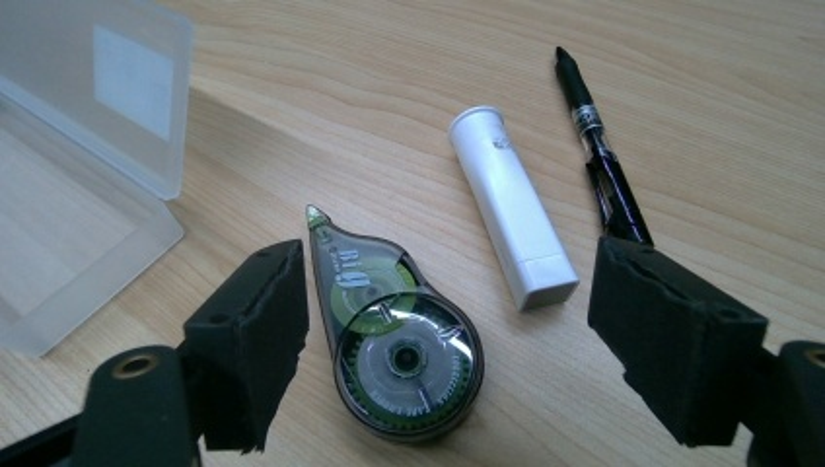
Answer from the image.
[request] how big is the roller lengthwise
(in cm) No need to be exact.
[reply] 7 centimetres
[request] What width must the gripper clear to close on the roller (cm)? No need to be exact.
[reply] 5 centimetres
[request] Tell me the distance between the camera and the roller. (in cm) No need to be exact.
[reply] 14 centimetres
